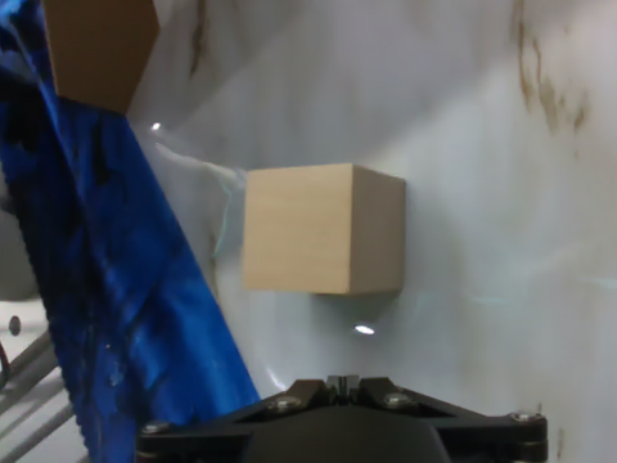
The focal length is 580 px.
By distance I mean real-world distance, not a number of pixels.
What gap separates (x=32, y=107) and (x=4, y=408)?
0.771 ft

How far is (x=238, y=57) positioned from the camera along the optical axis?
37.7cm

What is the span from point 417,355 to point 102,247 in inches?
8.29

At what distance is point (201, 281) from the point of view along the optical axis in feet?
1.237

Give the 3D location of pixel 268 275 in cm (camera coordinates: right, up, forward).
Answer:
(-1.9, -2.1, 27.5)

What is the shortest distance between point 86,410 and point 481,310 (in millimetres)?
269

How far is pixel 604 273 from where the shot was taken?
0.247m

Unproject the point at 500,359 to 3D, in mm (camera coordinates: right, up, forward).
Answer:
(91, -60, 269)

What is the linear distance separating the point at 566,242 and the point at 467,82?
9.4 cm

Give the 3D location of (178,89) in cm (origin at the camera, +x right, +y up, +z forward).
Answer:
(-8.9, 9.7, 40.4)

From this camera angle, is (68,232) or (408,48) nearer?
(408,48)

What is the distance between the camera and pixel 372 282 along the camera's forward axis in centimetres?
26.9

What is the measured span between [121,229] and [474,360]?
9.27 inches

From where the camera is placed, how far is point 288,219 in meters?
0.271

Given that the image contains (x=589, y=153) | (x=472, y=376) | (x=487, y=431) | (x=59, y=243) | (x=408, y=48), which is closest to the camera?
(x=487, y=431)

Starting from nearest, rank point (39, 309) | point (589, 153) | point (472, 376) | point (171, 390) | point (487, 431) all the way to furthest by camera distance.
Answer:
1. point (487, 431)
2. point (589, 153)
3. point (472, 376)
4. point (171, 390)
5. point (39, 309)

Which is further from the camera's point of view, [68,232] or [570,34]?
[68,232]

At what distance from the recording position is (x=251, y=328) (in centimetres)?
35.4

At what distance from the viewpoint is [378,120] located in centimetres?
31.7

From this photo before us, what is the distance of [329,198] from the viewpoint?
0.852 ft

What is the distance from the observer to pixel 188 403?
344 millimetres

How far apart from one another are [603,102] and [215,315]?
246mm

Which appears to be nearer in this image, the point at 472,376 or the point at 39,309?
the point at 472,376
